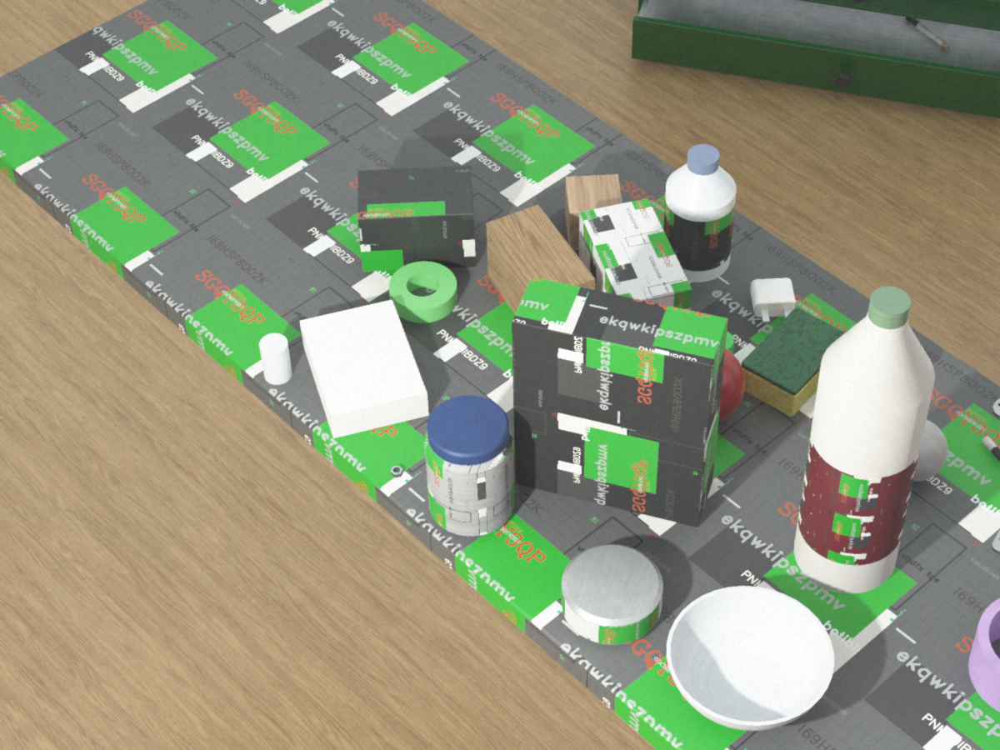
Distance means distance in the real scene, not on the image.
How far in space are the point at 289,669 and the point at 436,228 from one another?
2.901 ft

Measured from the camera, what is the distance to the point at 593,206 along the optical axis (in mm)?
1926

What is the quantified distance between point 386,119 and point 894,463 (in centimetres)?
78.3

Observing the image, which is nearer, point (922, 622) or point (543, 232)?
point (922, 622)

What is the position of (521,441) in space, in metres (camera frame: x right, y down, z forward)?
(0.019, 0.058, 1.711)

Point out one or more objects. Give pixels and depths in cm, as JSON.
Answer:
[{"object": "box", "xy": [416, 217], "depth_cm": 189.4}, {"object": "can", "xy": [612, 594], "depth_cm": 163.2}]

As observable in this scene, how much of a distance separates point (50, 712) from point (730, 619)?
1220 mm

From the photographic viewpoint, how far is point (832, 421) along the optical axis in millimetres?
1531

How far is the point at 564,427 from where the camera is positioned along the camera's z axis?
167.9 cm

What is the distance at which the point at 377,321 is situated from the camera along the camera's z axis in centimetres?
185.3

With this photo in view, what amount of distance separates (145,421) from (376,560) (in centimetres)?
43.6

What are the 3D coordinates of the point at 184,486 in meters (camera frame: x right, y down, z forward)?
(-0.449, 0.158, 2.794)

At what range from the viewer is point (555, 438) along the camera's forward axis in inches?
66.69

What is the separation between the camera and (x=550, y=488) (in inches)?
68.77

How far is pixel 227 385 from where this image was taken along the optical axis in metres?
2.924

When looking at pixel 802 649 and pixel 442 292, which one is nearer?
pixel 802 649

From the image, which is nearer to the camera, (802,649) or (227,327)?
(802,649)

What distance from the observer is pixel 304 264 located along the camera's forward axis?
1954mm
